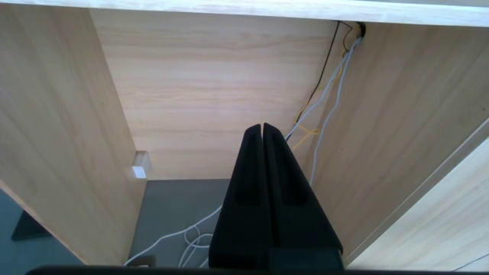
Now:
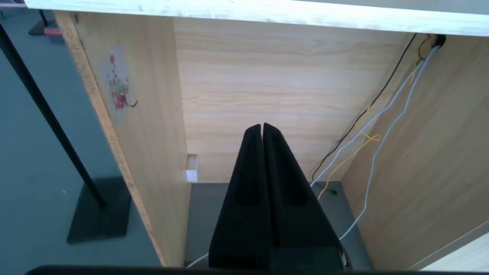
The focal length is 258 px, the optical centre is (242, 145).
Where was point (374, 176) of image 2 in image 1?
[319, 170]
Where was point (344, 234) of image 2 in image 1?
hidden
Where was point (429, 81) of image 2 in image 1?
[355, 73]
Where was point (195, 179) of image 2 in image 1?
[144, 176]
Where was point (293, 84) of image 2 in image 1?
[227, 79]
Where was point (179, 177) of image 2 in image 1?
[115, 171]
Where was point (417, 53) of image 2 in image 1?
[342, 45]
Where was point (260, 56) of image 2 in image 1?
[187, 51]
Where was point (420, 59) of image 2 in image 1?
[346, 51]
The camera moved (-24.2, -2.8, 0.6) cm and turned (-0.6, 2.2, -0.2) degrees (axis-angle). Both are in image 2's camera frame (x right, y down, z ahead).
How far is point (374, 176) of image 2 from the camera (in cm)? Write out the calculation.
Same point in image 1: (319, 170)
Lens distortion: small
With the camera's turn undone = (319, 170) rotated by (0.6, -2.2, 0.2) degrees = (308, 167)
Disparity in x = 308 − 374 = -66 px
Pixels from centre = 308 − 242 = 66 px
Depth = (focal length × move right − pixels from centre × move ahead) / disparity = (258 × (-24.2) − 66 × 0.6) / (-66) = (-6243.6 − 39.6) / (-66) = -6283.2 / (-66) = 95.2 cm
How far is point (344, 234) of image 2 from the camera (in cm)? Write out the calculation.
Same point in image 1: hidden, so can't triangulate
Estimated depth ≈ 105.1 cm
